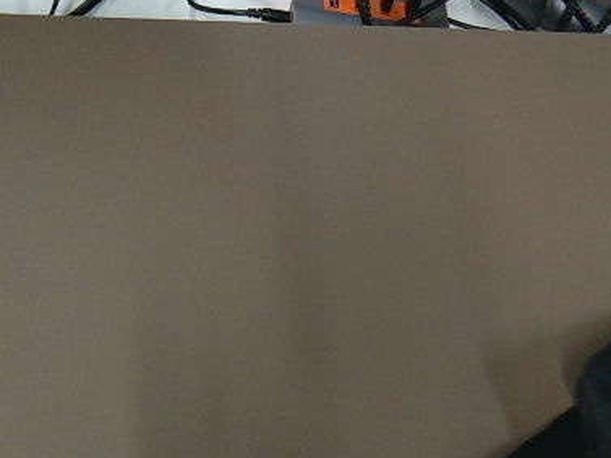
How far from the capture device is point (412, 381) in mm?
309

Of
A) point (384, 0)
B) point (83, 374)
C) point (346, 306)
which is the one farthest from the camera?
point (384, 0)

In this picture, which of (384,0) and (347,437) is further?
(384,0)

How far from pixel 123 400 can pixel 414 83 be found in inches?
8.05

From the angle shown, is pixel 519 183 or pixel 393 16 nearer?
pixel 519 183

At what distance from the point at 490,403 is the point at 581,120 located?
6.24 inches

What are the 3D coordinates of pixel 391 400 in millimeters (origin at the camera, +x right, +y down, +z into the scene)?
(34, 68, 303)

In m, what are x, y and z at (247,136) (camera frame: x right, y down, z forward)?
(-0.027, -0.042, 0.344)

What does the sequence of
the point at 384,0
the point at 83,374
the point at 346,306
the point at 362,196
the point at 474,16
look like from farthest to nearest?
1. the point at 474,16
2. the point at 384,0
3. the point at 362,196
4. the point at 346,306
5. the point at 83,374

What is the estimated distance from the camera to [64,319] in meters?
0.29

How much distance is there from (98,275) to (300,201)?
0.09 meters

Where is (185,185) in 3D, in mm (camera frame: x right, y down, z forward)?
(-53, -19, 328)

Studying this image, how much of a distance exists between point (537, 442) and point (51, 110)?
0.810 feet

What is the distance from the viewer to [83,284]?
0.985 feet

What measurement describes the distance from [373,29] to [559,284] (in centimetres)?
15.2

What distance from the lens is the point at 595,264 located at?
13.83 inches

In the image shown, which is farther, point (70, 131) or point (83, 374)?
point (70, 131)

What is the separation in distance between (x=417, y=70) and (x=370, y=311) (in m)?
0.13

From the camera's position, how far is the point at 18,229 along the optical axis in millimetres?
305

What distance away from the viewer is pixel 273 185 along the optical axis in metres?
0.34

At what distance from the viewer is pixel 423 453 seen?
29.6cm

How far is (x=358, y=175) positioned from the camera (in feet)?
1.14

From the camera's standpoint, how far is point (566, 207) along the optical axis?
1.187 ft
